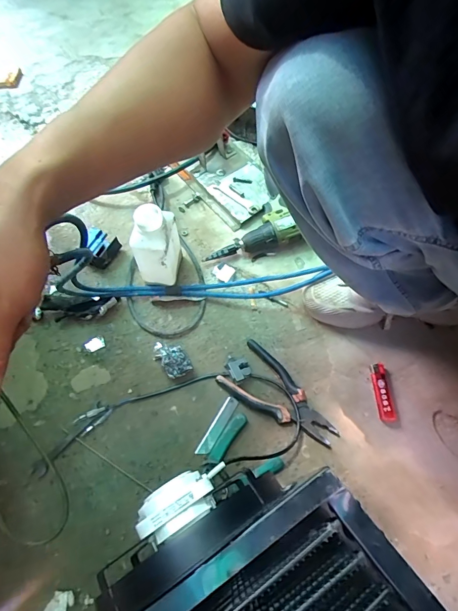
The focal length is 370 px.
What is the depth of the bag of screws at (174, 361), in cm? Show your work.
Edge pixels: (158, 341), (184, 378)
Real size parallel to the image plane ≈ 7.3 cm
Apparent size = sqrt((184 - 158)^2 + (378 - 341)^2) = 45 px
Depth = focal length * real size / apparent size = 370 * 7.3 / 45 = 60.0 cm
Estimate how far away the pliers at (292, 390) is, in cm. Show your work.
Edge pixels: (216, 378), (339, 435)
Real size parallel to the image plane ≈ 21.0 cm
Apparent size = sqrt((339 - 216)^2 + (435 - 378)^2) = 136 px
Depth = focal length * real size / apparent size = 370 * 21.0 / 136 = 57.1 cm
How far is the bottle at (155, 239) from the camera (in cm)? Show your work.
Edge pixels: (154, 203), (154, 285)
Real size parallel to the image plane ≈ 13.9 cm
Apparent size = 285 - 203 = 82 px
Depth = focal length * real size / apparent size = 370 * 13.9 / 82 = 62.7 cm
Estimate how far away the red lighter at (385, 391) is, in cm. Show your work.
Edge pixels: (376, 363), (390, 425)
Real size parallel to the image plane ≈ 10.0 cm
Apparent size = sqrt((390 - 376)^2 + (425 - 363)^2) = 64 px
Depth = focal length * real size / apparent size = 370 * 10.0 / 64 = 57.8 cm
